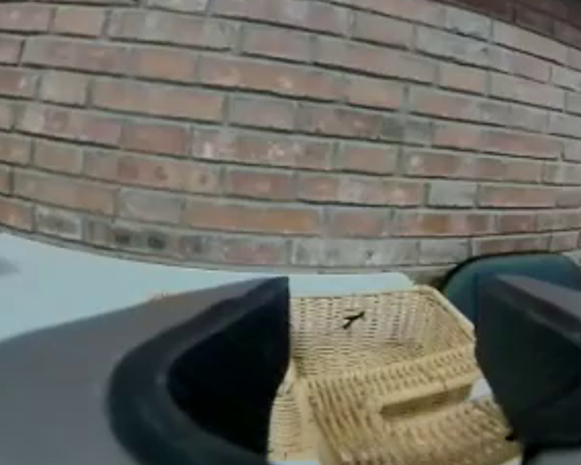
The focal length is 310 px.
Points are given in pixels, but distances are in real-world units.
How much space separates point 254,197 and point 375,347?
0.970 ft

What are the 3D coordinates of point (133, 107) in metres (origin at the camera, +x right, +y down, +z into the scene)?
(-0.265, -0.185, 0.481)

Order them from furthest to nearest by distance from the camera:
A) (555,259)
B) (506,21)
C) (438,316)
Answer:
(555,259) > (506,21) > (438,316)

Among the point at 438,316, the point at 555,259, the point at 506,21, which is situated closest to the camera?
the point at 438,316

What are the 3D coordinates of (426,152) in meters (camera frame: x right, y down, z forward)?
(0.243, -0.138, 0.509)

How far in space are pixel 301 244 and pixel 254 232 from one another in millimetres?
82

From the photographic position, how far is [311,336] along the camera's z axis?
358 mm

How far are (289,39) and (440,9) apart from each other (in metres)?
0.296

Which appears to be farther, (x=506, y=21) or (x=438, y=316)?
(x=506, y=21)

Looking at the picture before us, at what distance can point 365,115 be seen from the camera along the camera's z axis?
48.6 cm

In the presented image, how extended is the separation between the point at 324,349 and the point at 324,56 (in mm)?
428

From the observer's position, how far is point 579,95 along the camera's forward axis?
1.538 feet

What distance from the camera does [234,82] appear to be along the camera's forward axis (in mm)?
468

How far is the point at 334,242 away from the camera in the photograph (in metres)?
0.559

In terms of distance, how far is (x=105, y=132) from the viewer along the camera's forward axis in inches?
19.43

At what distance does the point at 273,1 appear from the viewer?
0.422 m

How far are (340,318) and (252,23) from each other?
451 millimetres

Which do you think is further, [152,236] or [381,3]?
[152,236]

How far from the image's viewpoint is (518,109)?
48.2 cm

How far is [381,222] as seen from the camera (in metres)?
0.550

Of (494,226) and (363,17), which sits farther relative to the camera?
(494,226)

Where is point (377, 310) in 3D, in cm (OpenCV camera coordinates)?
(9.4, 9.1, 35.4)

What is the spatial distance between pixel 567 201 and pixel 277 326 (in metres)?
0.808
